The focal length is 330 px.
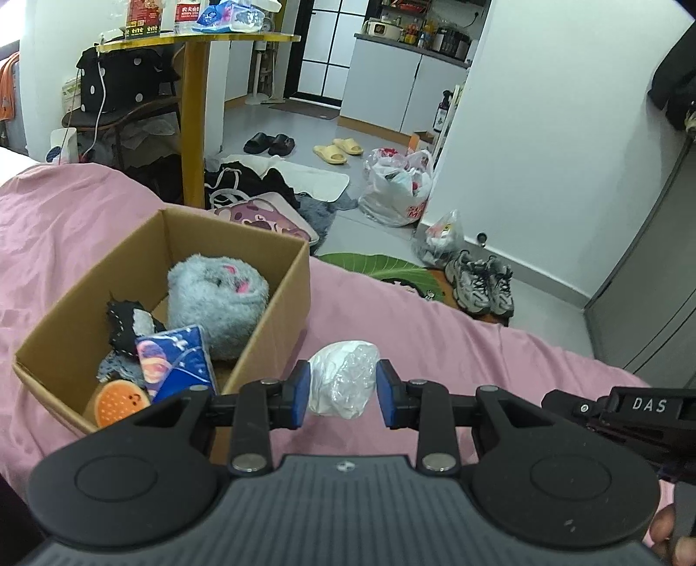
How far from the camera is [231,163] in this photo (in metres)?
1.111

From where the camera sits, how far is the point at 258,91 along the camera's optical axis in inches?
96.02

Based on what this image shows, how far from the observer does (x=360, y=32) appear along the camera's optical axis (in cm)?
204.8

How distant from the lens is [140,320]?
0.716 feet

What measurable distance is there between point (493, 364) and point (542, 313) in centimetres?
104.9

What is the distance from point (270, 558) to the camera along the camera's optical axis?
3.5cm

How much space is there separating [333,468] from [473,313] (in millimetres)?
1049

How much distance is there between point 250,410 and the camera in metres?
0.083

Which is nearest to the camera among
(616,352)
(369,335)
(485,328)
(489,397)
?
(489,397)

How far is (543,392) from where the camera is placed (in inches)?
11.13

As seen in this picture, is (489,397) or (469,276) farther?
(469,276)

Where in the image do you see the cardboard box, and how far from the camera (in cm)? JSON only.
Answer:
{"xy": [279, 301], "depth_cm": 19.6}

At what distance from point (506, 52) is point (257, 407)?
120.1 cm

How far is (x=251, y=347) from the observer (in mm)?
164

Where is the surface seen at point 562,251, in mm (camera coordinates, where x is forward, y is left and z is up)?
(1107, -904, 160)

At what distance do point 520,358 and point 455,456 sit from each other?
0.310 meters

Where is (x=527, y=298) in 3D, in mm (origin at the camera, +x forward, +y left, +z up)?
(1163, -748, -35)

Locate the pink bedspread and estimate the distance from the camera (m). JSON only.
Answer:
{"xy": [435, 344], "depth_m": 0.312}

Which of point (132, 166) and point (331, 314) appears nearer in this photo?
point (331, 314)
